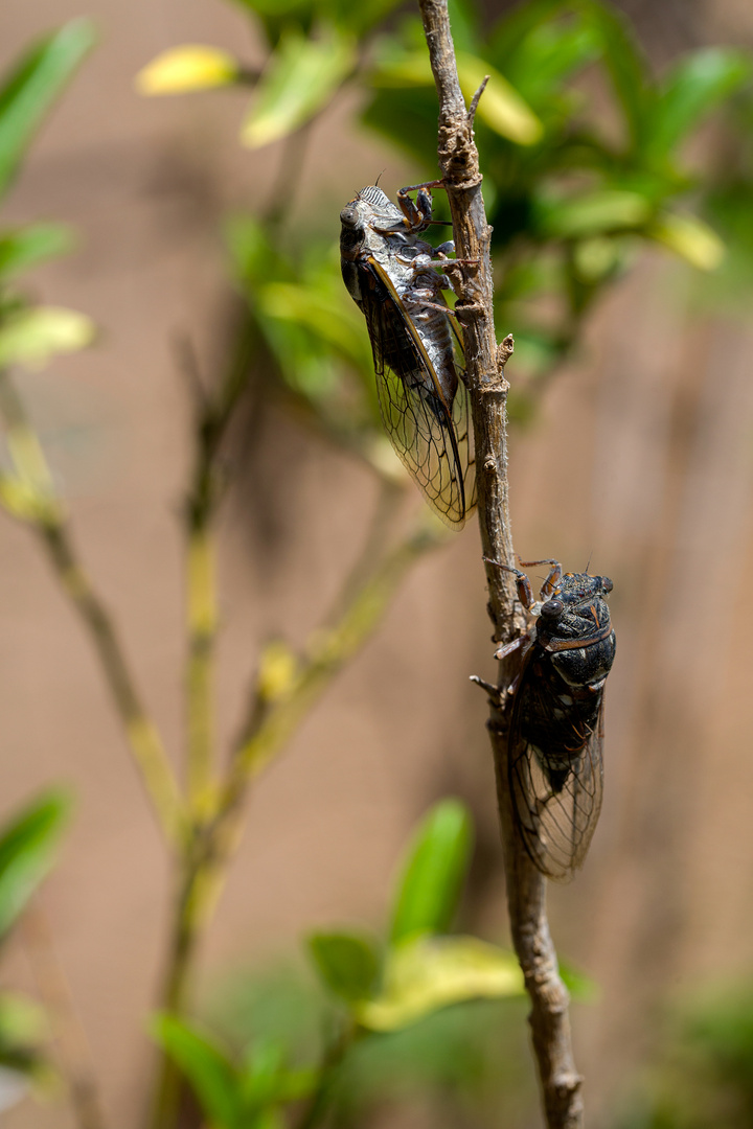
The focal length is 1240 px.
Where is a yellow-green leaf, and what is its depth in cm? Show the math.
Pixel: (438, 978)
Edge pixels: (357, 1007), (514, 957)
Span in the image = sqrt((514 - 357)**2 + (1007 - 957)**2) = 165 px
Physical span ~ 2.2 cm
Depth = focal length * physical span / span in the image = 1240 * 2.2 / 165 = 16.5 cm
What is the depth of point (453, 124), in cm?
10.8
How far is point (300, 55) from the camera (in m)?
0.168
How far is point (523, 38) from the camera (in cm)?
17.7
